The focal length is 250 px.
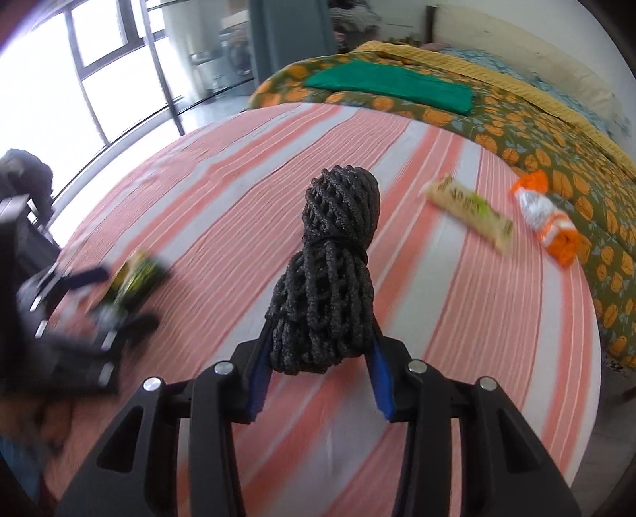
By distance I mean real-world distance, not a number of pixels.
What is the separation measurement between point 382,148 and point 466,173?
0.333 ft

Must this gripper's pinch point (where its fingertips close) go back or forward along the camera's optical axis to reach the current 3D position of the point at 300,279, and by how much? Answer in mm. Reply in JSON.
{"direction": "back", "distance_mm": 28}

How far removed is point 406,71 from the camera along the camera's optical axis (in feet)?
1.515

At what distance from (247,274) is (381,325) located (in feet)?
0.317

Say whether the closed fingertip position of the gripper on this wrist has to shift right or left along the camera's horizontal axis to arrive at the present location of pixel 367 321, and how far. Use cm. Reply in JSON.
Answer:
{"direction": "right", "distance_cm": 1.8}

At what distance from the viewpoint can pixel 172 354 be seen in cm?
13.4

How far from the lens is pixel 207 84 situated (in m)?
2.027

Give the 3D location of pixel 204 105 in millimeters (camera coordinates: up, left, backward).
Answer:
(1508, 1089, -1799)

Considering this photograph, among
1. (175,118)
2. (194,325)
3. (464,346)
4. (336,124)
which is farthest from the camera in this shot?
(175,118)

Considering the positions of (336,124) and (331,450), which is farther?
(336,124)

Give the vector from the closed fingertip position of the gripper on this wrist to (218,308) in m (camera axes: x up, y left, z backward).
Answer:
(0.006, 0.068, -0.024)

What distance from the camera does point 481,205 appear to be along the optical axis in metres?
0.164

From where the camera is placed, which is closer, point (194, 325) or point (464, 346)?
point (464, 346)

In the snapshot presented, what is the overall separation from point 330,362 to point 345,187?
3.50 inches

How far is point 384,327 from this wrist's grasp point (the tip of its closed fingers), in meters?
0.040

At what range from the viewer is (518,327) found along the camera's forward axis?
0.124 meters

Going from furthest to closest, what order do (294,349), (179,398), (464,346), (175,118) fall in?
(175,118) > (464,346) > (294,349) > (179,398)

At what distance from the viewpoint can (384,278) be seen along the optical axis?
158mm

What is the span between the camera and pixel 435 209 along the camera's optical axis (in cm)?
19.2

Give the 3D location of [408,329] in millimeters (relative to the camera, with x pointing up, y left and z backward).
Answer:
(-39, -54, -136)

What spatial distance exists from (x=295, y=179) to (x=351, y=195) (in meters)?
0.119

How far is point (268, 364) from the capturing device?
8.9 cm

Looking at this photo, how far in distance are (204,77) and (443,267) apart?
3107mm

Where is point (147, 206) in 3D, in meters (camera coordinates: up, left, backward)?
(0.068, 0.203, -0.235)

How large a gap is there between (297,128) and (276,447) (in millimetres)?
345

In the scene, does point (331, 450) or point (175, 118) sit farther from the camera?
point (175, 118)

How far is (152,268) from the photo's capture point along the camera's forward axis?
0.159 m
